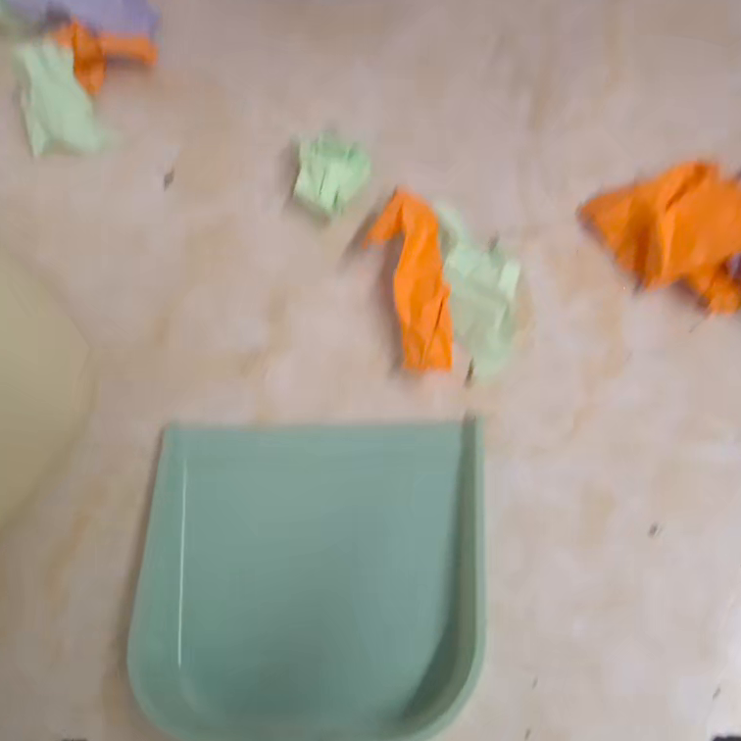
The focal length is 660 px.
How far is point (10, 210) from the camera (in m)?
0.357
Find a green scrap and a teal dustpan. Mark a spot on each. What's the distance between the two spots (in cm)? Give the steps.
Green scrap: pixel (334, 168), depth ≈ 33.7 cm
Teal dustpan: pixel (308, 596), depth ≈ 28.0 cm
Difference across the image ≈ 19.0 cm
Depth difference = 33.7 - 28.0 = 5.7 cm
Distance = √(difference across the image² + depth difference²) = √(19.0² + 5.7²) = 19.8 cm
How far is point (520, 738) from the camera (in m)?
0.255
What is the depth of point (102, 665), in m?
0.281
